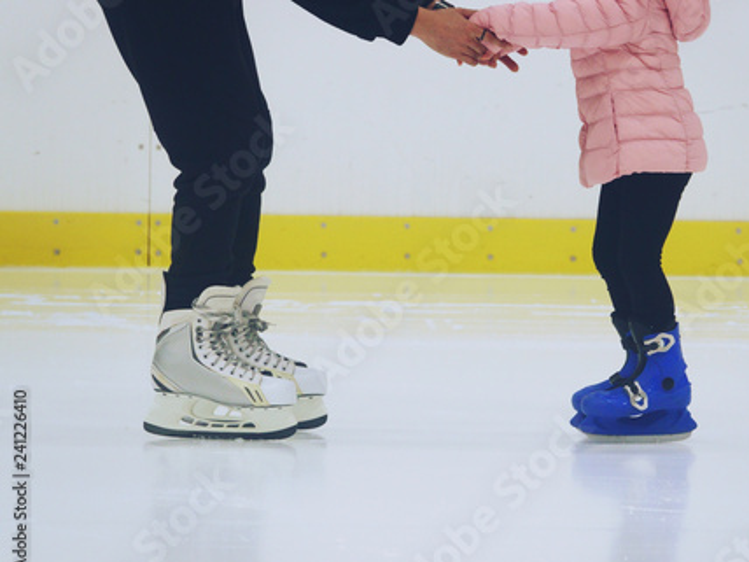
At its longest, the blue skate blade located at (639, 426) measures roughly 23 centimetres.
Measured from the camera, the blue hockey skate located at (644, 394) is 309 centimetres away.
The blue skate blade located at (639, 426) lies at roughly 310 centimetres from the camera.
